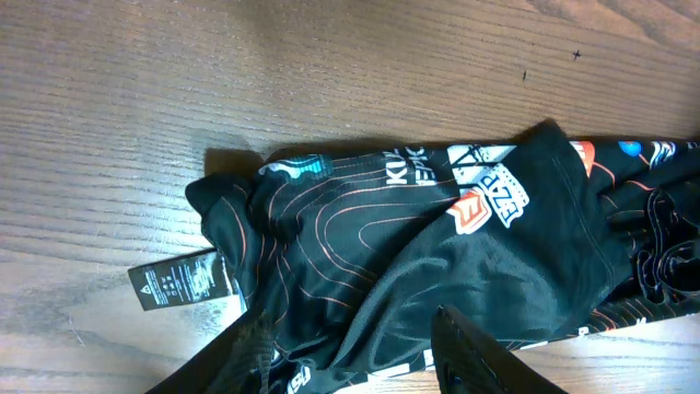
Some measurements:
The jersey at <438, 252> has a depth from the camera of 21.3 centimeters.
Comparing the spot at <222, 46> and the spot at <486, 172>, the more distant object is the spot at <486, 172>.
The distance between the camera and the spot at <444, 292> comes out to 22.2 centimeters.
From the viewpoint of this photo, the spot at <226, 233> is 18.5 centimeters away.
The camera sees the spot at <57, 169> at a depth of 18.3 centimeters.
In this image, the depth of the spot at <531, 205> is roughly 22.1 centimeters.
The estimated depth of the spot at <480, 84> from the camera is 21.9 centimeters.
